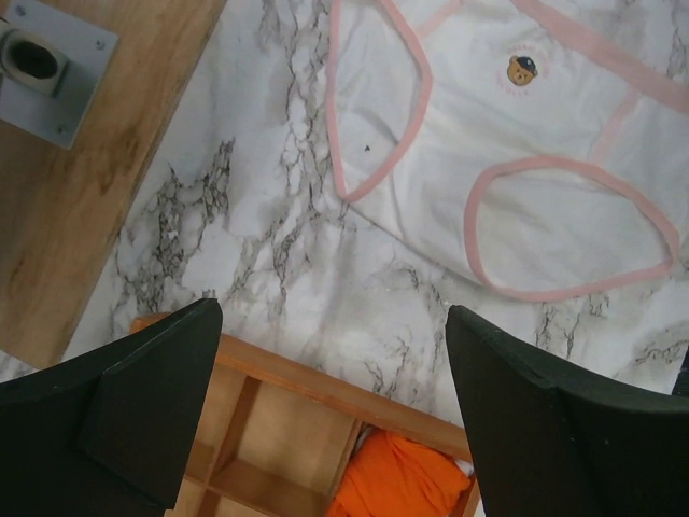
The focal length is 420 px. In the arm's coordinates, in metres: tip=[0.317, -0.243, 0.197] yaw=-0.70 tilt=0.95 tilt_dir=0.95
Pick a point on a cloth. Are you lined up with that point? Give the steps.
Cloth: at (395, 476)
Spot straight below the gripper: (365, 304)
Error right in the image ≈ 0.021 m
Error up in the image ≈ -0.114 m
Image right, in the arm's axes = (cos(yaw), sin(yaw)) = (cos(-0.70), sin(-0.70)) = (0.765, -0.644)
Image up, in the arm's axes = (-sin(yaw), cos(yaw)) = (0.644, 0.765)
Move = error right × image right + error up × image up = 0.021 × (0.765, -0.644) + (-0.114) × (0.644, 0.765) = (-0.057, -0.101) m
Target = tip + move = (0.317, -0.243) + (-0.057, -0.101) = (0.260, -0.344) m
Length of the move = √((-0.057)² + (-0.101)²) = 0.116 m
Lined up (within 0.02 m)? 0.116 ≥ 0.02, so no
